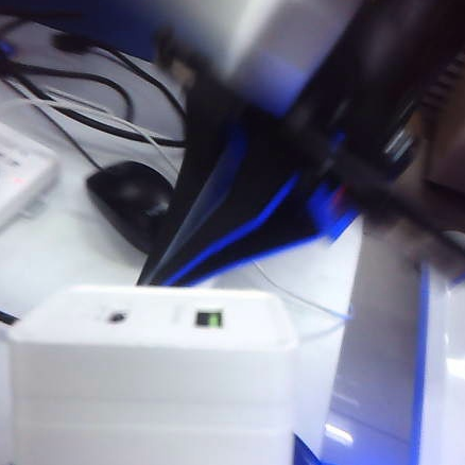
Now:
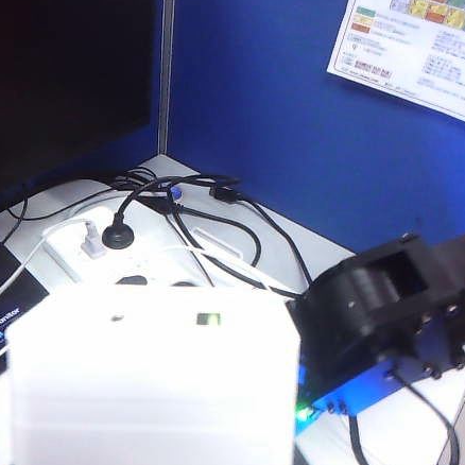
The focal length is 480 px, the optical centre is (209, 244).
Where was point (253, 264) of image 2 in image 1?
[127, 120]
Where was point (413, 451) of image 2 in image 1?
[328, 282]
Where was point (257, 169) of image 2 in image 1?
[106, 3]
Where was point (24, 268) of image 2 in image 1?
out of view
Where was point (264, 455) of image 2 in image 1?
moved
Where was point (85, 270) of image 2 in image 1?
out of view
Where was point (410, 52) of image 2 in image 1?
out of view
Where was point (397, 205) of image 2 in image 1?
hidden
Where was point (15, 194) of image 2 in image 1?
out of view
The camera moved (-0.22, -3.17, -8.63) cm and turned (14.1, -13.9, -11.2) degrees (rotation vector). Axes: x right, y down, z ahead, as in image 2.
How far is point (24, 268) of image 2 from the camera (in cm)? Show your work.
Same point in image 1: out of view, so can't triangulate
Depth by eye ≈ 56.3 cm
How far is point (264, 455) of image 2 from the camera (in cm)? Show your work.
Same point in image 1: it moved, so can't triangulate
Depth by eye ≈ 8.3 cm
